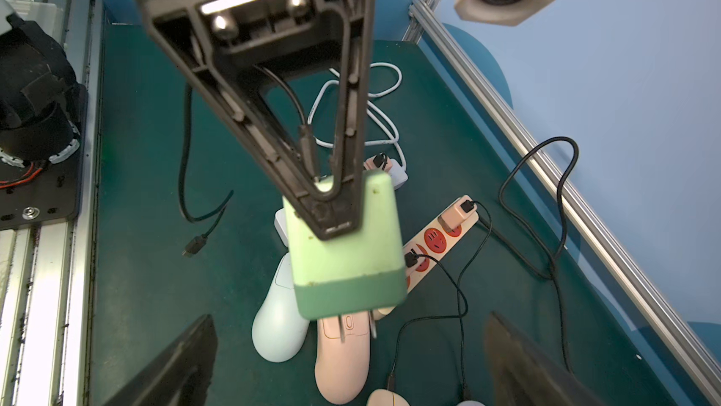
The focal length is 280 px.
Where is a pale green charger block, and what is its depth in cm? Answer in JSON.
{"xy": [345, 251], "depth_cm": 11.0}
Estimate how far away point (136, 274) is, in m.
0.32
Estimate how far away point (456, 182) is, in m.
0.58
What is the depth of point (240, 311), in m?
0.33
